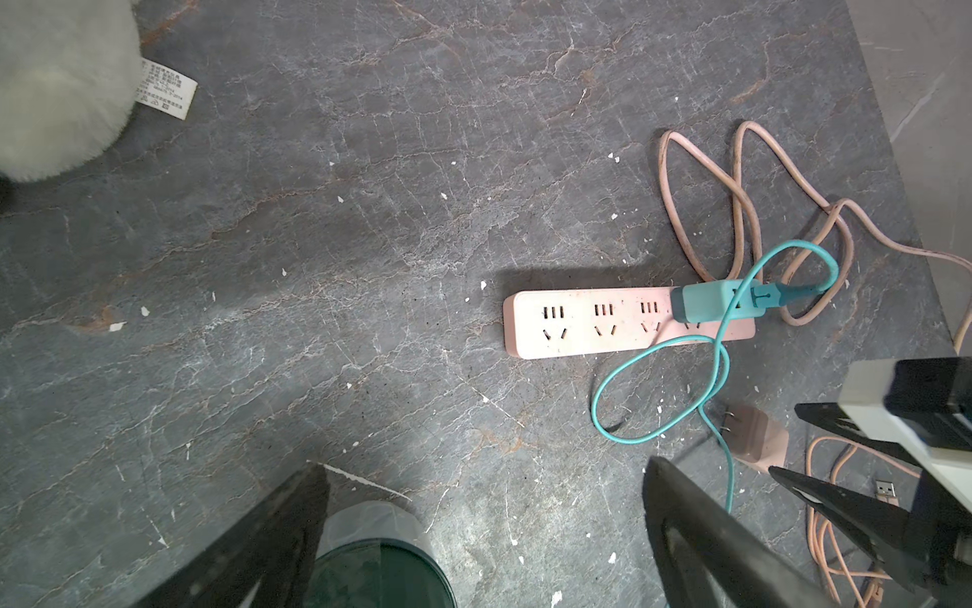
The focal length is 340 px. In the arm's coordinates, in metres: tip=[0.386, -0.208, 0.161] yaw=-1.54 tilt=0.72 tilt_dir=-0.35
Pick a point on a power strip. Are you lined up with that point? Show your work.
Power strip: pixel (558, 321)
Where the gripper would land if lowered straight down: (419, 412)
Error right in the picture ≈ 0.092 m
Error up in the picture ≈ 0.056 m
Picture right, in the arm's axes = (cos(yaw), sin(yaw)) = (cos(-1.54), sin(-1.54)) = (0.031, -1.000)
Picture up, in the arm's axes = (-sin(yaw), cos(yaw)) = (1.000, 0.031)
Move = error right · picture right + error up · picture up = 0.092 · (0.031, -1.000) + 0.056 · (1.000, 0.031) = (0.059, -0.090) m
Goal = tip + move = (0.386, -0.208) + (0.059, -0.090) = (0.445, -0.298) m
Length of the move = √(0.059² + (-0.090)²) = 0.108 m
Lined up (within 0.02 m)? 0.108 ≥ 0.02, so no
